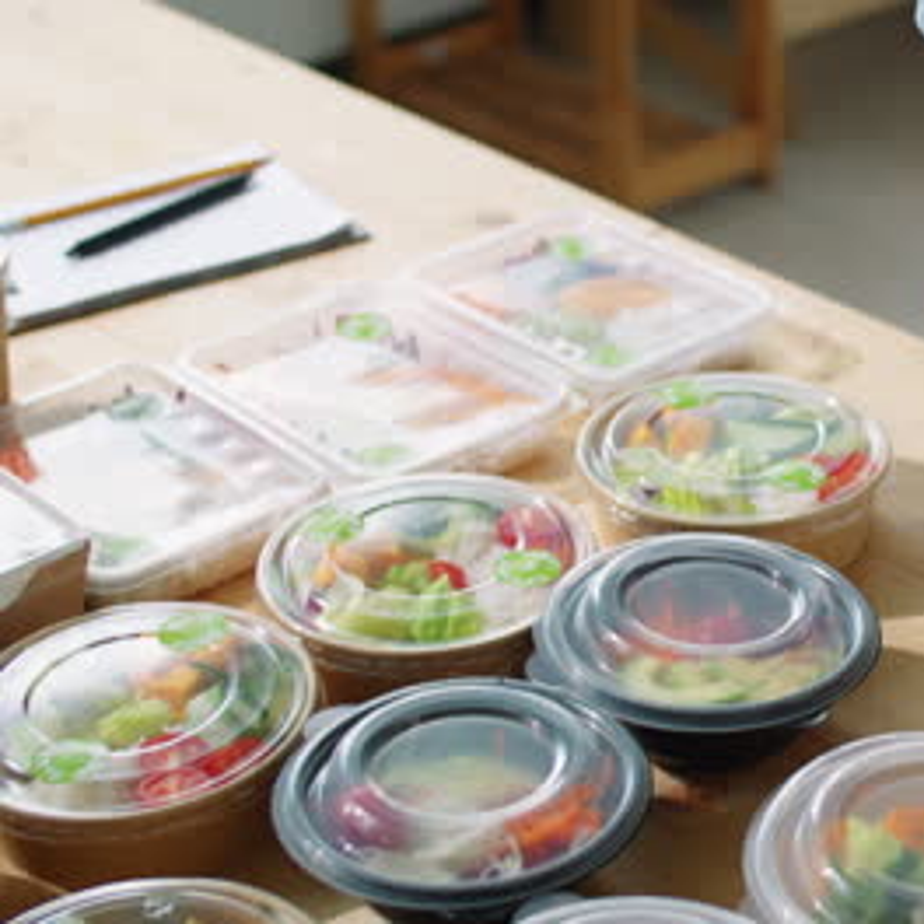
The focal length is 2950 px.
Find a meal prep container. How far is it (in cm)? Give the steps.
Position in the image: (383, 386)
Edge pixels: (190, 351), (561, 414)
Span in the image = √((561 - 190)² + (414 - 351)²) = 376 px
Physical span ≈ 18.5 cm
Depth = focal length · physical span / span in the image = 2950 · 18.5 / 376 = 145.1 cm
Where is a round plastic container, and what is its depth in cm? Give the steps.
Position in the image: (708, 645)
Edge pixels: (537, 638), (880, 649)
Span in the image = √((880 - 537)² + (649 - 638)²) = 343 px
Physical span ≈ 14.2 cm
Depth = focal length · physical span / span in the image = 2950 · 14.2 / 343 = 122.1 cm
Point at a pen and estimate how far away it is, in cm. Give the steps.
Position in the image: (162, 215)
Edge pixels: (71, 257), (250, 176)
Span in the image = √((250 - 71)² + (257 - 176)²) = 196 px
Physical span ≈ 10.8 cm
Depth = focal length · physical span / span in the image = 2950 · 10.8 / 196 = 162.6 cm
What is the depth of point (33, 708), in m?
1.193
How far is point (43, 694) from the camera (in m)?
1.200
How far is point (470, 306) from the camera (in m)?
1.510
